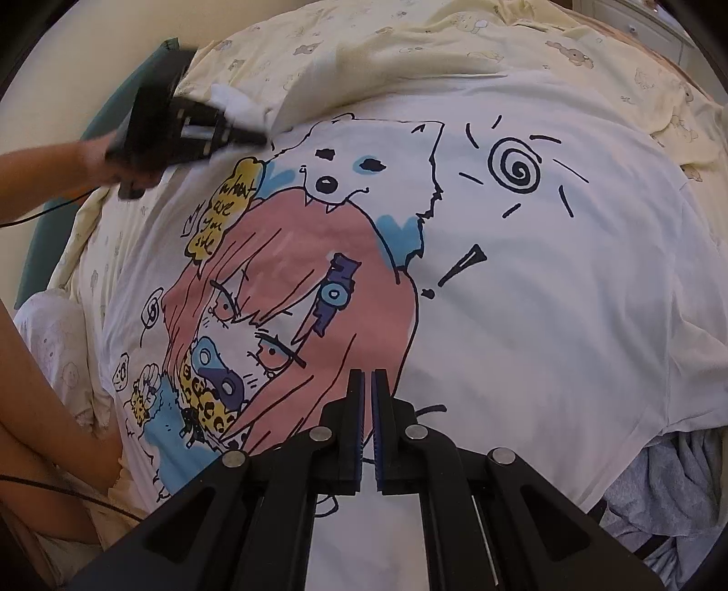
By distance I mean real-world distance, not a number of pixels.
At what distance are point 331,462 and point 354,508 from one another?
0.383 ft

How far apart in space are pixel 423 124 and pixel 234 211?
0.643ft

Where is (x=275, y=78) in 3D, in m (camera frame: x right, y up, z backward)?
(-0.126, 0.348, -0.316)

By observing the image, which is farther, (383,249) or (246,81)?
(246,81)

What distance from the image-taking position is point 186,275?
10.15 inches

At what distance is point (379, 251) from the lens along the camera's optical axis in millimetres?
186

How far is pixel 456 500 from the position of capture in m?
0.049

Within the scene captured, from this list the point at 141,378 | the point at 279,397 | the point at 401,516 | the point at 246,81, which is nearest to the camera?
the point at 401,516

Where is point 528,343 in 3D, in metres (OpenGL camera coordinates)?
(0.100, -0.024, -0.138)

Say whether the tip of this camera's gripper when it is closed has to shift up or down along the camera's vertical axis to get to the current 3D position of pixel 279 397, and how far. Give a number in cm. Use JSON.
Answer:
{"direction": "down", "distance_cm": 3.1}

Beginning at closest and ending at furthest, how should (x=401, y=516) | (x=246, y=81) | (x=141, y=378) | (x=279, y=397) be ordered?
1. (x=401, y=516)
2. (x=279, y=397)
3. (x=141, y=378)
4. (x=246, y=81)

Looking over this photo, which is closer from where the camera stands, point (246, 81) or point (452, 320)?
point (452, 320)

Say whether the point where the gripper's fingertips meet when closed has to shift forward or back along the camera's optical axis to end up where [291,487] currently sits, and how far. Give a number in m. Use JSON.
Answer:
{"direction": "back", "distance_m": 0.073}

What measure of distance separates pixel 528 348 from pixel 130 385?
41.4 cm

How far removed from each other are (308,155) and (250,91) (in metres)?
0.263

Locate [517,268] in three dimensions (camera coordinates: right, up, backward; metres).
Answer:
(0.099, 0.021, -0.149)

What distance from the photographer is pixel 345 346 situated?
0.586 feet

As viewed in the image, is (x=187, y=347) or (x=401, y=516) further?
(x=187, y=347)

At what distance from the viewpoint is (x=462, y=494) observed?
0.051 metres

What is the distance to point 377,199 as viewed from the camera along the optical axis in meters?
0.190

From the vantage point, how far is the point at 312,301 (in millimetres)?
196

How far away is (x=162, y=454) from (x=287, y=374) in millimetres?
195

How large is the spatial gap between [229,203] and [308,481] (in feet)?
0.903

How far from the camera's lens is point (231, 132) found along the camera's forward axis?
19.3 centimetres

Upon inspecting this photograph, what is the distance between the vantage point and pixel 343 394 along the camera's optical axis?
0.170 m

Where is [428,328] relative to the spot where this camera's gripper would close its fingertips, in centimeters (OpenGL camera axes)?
(4.3, 2.1, -3.4)

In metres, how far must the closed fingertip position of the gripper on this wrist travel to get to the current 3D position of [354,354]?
0.046
